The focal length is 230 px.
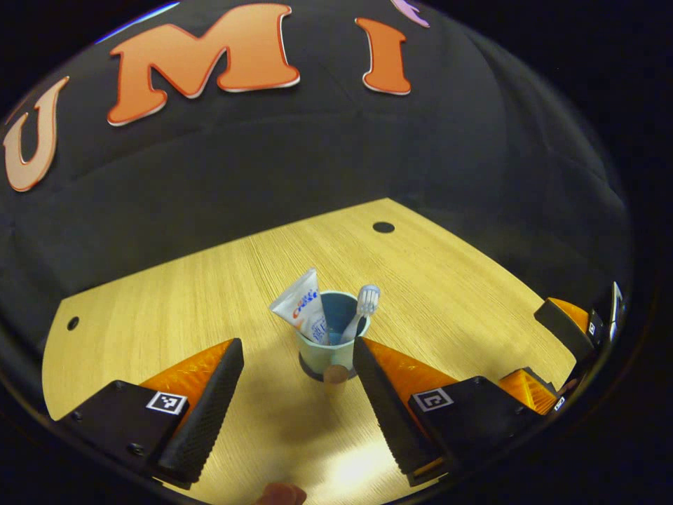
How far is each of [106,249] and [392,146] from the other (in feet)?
2.248

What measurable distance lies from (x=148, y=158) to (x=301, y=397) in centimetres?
46.3

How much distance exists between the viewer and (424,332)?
1.056ft

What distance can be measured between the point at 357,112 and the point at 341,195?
216 millimetres

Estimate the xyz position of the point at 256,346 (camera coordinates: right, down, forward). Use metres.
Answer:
(-0.109, 0.154, 0.279)

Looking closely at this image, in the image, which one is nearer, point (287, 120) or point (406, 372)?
point (406, 372)

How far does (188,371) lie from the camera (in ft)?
0.266

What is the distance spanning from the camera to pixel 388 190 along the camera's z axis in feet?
1.805

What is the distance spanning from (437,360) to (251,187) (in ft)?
1.507

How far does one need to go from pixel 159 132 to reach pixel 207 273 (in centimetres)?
32.4

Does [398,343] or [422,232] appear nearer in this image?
[398,343]

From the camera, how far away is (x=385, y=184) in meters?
0.532

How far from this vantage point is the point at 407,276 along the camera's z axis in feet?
1.380

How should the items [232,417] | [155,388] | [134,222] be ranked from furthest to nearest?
[134,222], [232,417], [155,388]

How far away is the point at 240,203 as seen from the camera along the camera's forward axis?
38.8 centimetres

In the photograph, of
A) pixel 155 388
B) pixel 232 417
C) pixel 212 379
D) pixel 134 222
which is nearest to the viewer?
pixel 155 388

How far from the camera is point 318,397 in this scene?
22.7 cm

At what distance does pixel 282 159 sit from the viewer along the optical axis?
36.9cm

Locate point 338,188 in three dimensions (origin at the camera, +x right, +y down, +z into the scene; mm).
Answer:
(9, -161, 479)

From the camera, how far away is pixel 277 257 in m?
0.448

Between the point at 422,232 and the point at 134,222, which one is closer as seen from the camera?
the point at 134,222

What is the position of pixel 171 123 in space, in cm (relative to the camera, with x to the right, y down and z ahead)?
(-23.9, -23.5, 21.9)

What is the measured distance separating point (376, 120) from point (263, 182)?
284 millimetres
